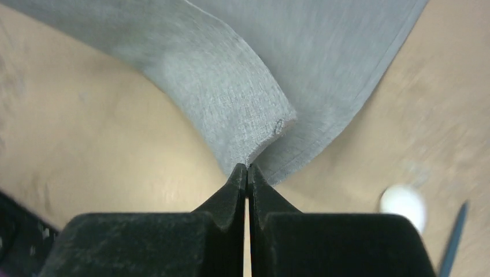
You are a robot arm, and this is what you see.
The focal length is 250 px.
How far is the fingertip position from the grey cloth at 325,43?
Roughly 0.211 meters.
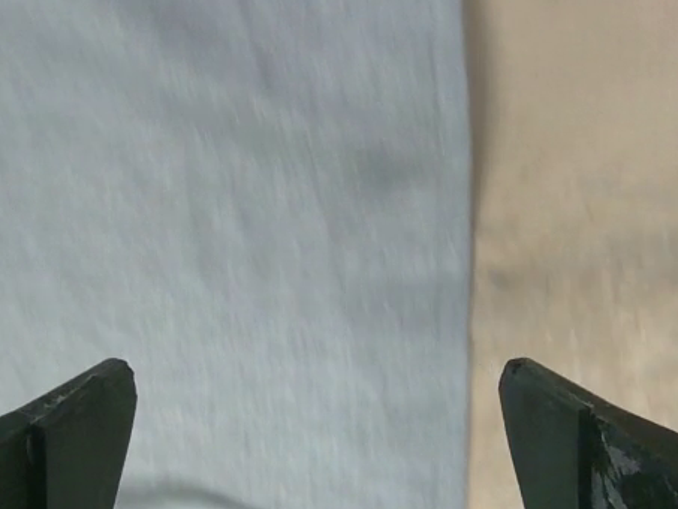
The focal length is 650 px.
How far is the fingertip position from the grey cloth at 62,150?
Roughly 0.170 meters.
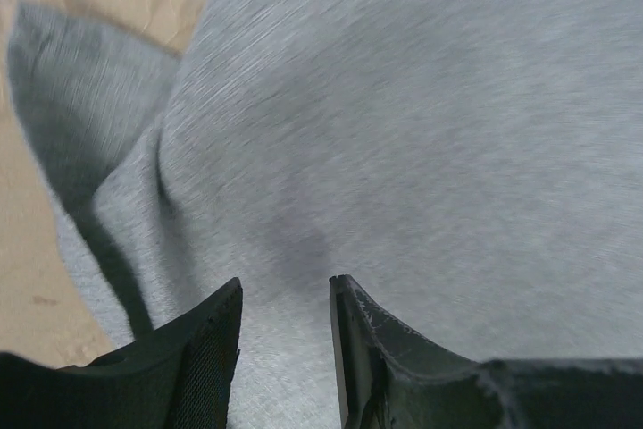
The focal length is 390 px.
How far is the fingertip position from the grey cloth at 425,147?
Roughly 0.077 meters.
